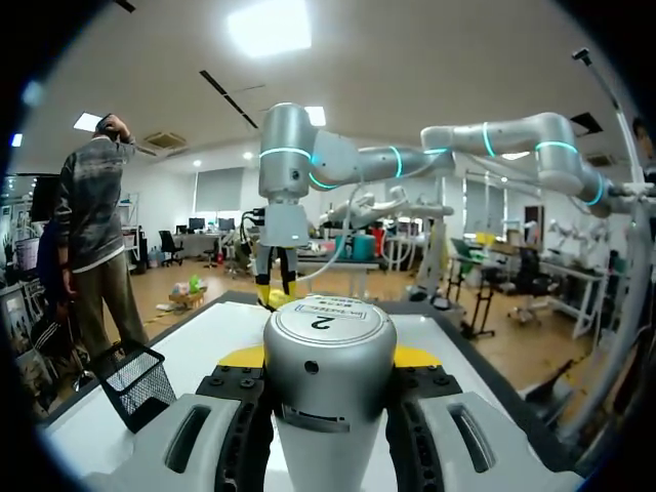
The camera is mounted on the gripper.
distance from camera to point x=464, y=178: 3.97 m
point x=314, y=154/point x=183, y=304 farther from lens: Point x=183, y=304
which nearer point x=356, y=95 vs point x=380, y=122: Point x=356, y=95
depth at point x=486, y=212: 3.88 m
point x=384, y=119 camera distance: 2.79 m
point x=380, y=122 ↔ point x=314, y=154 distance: 3.20 m
